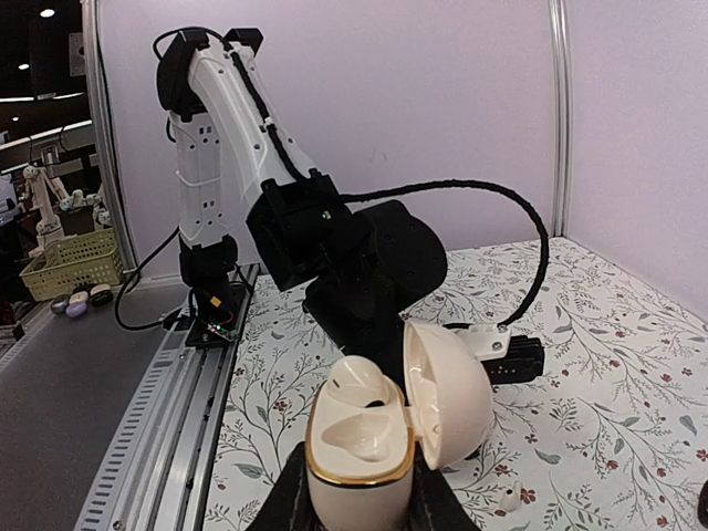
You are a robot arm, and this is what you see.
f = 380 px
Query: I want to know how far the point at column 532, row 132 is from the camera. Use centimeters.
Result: around 77.0 cm
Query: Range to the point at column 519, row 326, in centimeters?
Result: around 49.5 cm
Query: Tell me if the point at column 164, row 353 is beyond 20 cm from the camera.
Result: yes
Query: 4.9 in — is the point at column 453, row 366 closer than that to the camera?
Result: yes
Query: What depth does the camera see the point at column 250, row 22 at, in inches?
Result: around 24.2 in
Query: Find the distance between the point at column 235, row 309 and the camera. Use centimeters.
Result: around 60.1 cm
